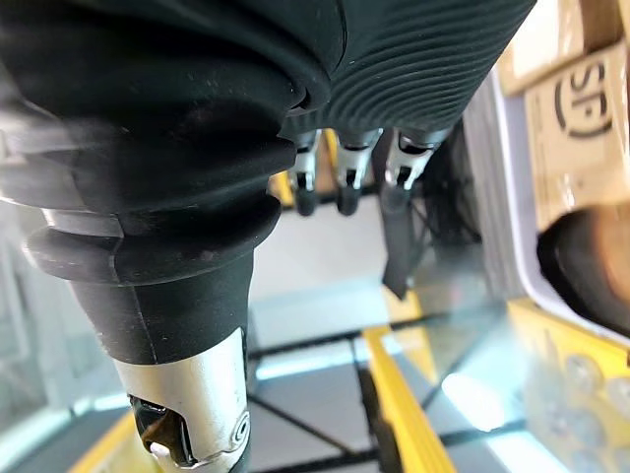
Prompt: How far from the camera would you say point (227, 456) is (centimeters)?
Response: 8.4 centimeters.

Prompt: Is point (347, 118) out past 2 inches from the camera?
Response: Yep.

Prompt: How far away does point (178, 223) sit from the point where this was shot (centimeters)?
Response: 5.4 centimeters.

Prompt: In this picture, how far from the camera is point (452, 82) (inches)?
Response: 3.3 inches.

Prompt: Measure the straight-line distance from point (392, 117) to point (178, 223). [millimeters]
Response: 82 millimeters.

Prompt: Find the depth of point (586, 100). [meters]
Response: 0.250 meters.

